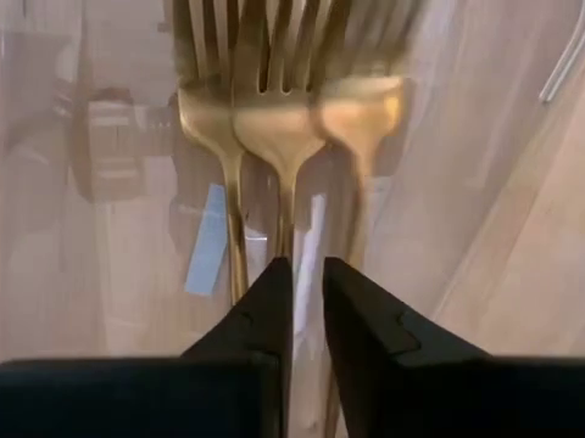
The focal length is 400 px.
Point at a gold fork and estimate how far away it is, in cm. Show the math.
Pixel: (276, 133)
Opposite edges: (236, 130), (315, 126)
Size in pixels = √((315 - 236)² + (130 - 126)²) = 79 px
Real size ≈ 2.0 cm
Distance = focal length × real size / size in pixels = 400 × 2.0 / 79 = 10.1 cm
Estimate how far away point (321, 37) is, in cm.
9.5
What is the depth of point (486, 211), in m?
0.130
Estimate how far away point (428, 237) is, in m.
0.132
